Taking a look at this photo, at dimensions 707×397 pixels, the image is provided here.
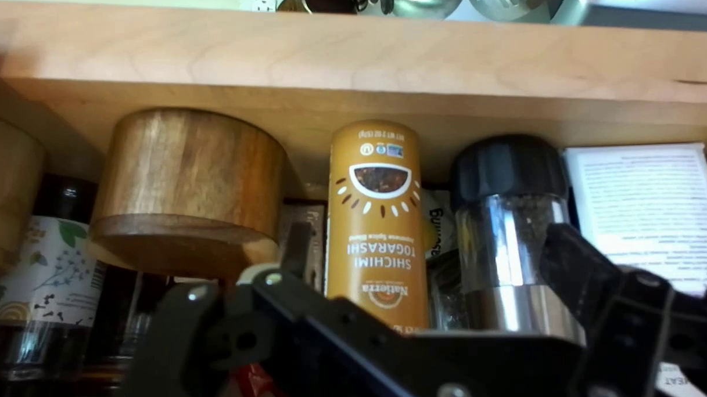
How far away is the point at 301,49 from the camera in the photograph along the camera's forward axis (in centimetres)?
19.1

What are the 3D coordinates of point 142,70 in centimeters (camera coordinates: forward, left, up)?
(18.3, 9.1, 5.5)

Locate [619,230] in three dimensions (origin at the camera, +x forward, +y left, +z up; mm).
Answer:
(218, -135, -16)

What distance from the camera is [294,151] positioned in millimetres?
243

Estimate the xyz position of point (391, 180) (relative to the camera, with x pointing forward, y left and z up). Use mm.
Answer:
(206, -18, 9)

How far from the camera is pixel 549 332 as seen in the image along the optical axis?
7.70 inches

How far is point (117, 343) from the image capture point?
310 millimetres

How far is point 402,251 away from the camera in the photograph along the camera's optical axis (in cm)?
19.4

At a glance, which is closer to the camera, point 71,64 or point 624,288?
point 624,288

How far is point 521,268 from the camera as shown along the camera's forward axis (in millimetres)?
209

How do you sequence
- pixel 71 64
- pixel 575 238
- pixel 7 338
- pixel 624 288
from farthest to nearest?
1. pixel 7 338
2. pixel 71 64
3. pixel 575 238
4. pixel 624 288

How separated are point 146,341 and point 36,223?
23.4 centimetres

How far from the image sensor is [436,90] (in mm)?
188

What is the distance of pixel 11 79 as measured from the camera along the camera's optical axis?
179mm

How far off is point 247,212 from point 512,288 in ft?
0.433

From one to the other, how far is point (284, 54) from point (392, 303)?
0.119 metres

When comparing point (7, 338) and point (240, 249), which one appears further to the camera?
point (7, 338)

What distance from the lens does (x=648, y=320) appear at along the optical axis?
93 mm

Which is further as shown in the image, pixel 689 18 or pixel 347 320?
pixel 689 18

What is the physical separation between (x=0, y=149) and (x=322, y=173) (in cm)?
16.8

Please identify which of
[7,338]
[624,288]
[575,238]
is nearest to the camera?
[624,288]

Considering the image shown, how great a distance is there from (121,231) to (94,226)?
19mm

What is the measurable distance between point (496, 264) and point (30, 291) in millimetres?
268
